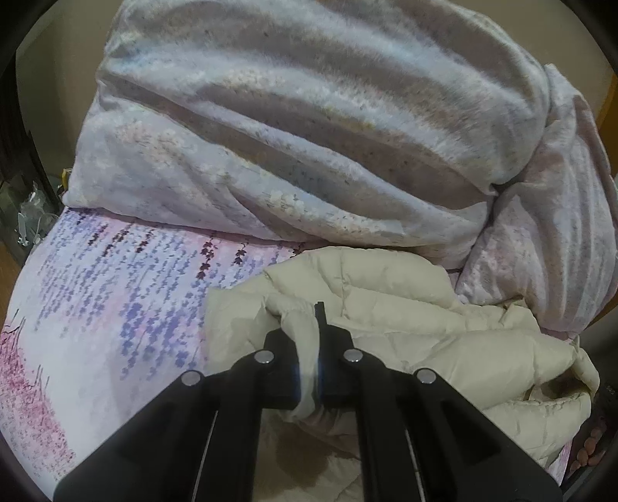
Measured point to point, the surface at 469,136 and the surface at 221,192 are 24.1 cm apart.
The camera sees the surface at 449,350 at a depth of 13.3 cm.
Between the surface at 441,134 and the surface at 500,192, the one that comes first in depth is the surface at 441,134.
The surface at 127,211 has a depth from the camera of 22.8 cm.
As far as I can tell, the surface at 469,136 is 16.4 cm from the camera.
The surface at 221,192 lies at roughly 20.8 cm from the camera.
